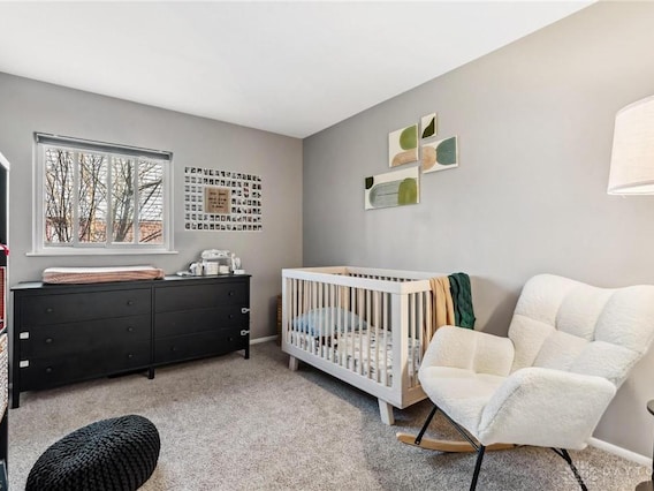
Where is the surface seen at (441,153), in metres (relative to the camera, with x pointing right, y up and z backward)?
(0.85, 0.68, -2.68)

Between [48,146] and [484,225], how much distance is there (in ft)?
11.0

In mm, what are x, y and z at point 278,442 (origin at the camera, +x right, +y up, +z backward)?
(-262, -1046, -1899)

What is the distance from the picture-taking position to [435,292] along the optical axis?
2.23 meters

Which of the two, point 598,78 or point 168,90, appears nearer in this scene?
point 598,78

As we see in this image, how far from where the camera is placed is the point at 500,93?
2332 millimetres

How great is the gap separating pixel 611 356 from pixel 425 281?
95cm

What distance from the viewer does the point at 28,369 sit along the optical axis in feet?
7.72

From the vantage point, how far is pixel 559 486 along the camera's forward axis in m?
1.56

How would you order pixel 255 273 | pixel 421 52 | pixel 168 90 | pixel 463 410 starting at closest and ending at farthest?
pixel 463 410 → pixel 421 52 → pixel 168 90 → pixel 255 273

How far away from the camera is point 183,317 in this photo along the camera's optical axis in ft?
9.73

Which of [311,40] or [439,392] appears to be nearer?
[439,392]

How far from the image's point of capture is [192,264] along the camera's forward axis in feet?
10.9

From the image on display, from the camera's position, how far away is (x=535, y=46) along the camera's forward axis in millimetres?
2154

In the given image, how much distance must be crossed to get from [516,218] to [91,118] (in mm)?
3309

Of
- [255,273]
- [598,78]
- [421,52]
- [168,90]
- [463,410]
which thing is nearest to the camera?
[463,410]

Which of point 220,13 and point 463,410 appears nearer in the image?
point 463,410

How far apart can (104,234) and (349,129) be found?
2442mm

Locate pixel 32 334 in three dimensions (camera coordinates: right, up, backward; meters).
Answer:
(-1.98, -0.60, -2.37)

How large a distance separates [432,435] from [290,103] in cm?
273

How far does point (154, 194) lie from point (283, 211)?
4.44 ft

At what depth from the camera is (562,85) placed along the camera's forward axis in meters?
2.05

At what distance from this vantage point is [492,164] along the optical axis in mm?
2384
